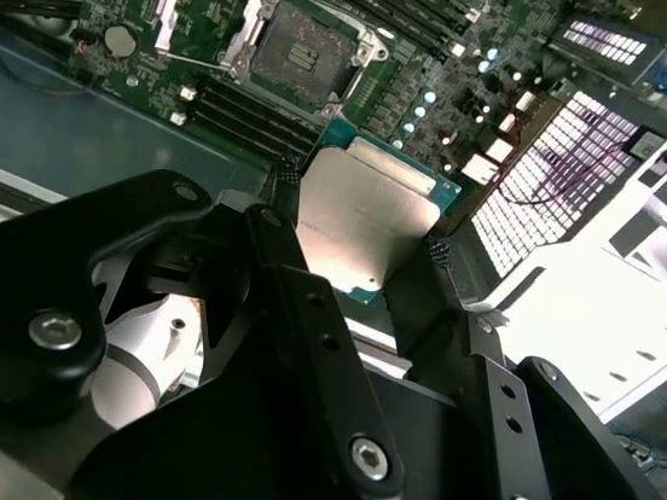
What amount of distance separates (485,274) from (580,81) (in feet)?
0.458

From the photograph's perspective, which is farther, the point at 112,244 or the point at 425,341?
the point at 425,341

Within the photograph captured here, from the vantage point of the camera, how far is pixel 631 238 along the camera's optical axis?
0.406 m

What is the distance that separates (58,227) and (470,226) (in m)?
0.321

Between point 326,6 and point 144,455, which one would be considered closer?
point 144,455

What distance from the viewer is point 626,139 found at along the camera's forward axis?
0.829 ft

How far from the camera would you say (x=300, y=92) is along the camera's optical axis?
0.344 m

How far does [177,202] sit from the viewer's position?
0.099 m

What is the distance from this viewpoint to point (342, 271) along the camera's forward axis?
0.155 meters

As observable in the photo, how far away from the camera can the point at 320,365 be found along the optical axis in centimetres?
7.2

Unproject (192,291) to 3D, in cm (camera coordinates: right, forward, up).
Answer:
(-3.1, 10.5, -0.9)

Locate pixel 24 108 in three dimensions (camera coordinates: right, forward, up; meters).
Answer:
(-0.183, 0.277, 0.085)

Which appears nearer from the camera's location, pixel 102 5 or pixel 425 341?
pixel 425 341

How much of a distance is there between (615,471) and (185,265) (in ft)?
0.301

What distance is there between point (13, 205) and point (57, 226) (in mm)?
182

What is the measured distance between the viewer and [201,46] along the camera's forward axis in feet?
1.075

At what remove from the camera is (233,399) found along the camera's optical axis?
0.070 meters

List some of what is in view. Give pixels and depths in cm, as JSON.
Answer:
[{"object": "cpu", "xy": [378, 228], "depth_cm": 14.8}]
